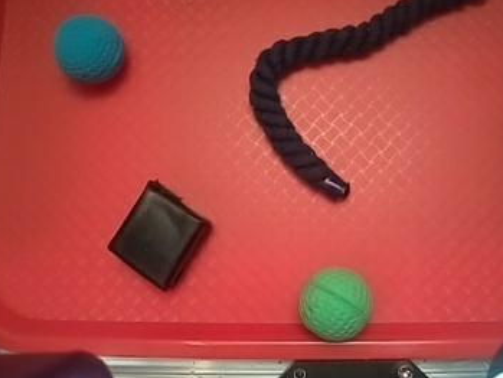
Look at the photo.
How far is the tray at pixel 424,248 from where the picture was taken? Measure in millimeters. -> 282 millimeters
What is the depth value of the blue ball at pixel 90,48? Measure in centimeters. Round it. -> 27 centimeters
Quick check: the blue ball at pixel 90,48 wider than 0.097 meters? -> No
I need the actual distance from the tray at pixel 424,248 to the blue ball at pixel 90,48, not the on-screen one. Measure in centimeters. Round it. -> 23 centimeters
